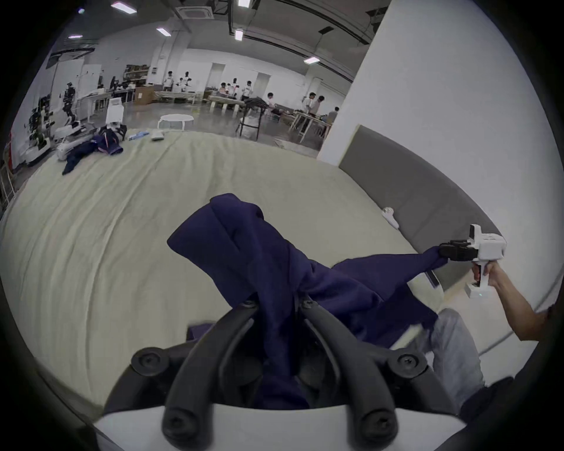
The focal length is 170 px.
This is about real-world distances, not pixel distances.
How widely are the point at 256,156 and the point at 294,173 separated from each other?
20.2 cm

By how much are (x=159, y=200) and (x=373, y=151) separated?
1143 mm

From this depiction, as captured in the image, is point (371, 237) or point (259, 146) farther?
point (259, 146)

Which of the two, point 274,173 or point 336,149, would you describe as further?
point 336,149

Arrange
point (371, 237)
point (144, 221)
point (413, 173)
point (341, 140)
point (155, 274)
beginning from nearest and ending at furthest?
point (155, 274) < point (144, 221) < point (371, 237) < point (413, 173) < point (341, 140)

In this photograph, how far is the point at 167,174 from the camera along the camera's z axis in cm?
41.5

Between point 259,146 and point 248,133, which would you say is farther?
point 248,133

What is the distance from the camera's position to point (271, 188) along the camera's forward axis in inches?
21.76

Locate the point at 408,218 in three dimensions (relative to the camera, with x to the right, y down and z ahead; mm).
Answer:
(653, -42, 704)

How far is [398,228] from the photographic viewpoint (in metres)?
0.758

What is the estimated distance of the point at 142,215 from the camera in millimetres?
282

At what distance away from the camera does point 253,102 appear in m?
2.345

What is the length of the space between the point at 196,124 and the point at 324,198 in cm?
344.5

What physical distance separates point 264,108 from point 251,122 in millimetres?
360

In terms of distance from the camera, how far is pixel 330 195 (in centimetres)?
69.7

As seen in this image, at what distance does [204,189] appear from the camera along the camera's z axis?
1.393ft

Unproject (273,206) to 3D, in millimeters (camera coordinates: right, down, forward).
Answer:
(-25, -57, 481)

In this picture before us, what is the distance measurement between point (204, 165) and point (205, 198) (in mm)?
205

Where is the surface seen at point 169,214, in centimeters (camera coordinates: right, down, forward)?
(-25.1, -2.5, 31.7)

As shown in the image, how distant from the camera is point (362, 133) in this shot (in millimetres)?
991

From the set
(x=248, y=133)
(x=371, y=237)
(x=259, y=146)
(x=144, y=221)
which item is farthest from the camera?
(x=248, y=133)

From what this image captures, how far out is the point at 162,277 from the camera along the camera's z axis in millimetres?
221

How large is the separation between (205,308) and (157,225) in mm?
201
